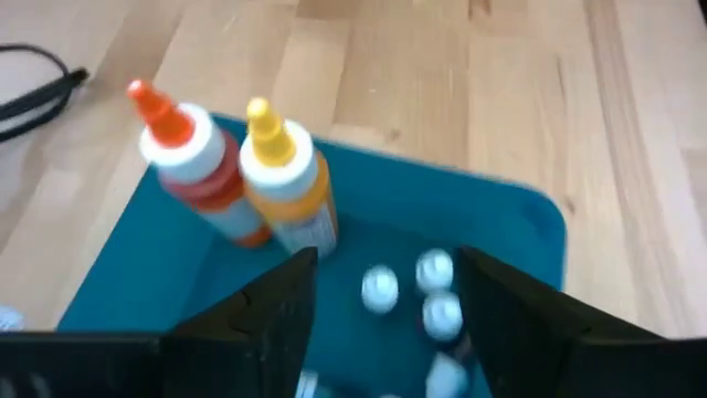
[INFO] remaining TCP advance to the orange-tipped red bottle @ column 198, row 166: 35 millimetres
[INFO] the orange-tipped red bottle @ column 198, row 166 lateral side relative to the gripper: left
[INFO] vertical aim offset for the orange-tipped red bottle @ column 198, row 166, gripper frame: 22 millimetres up
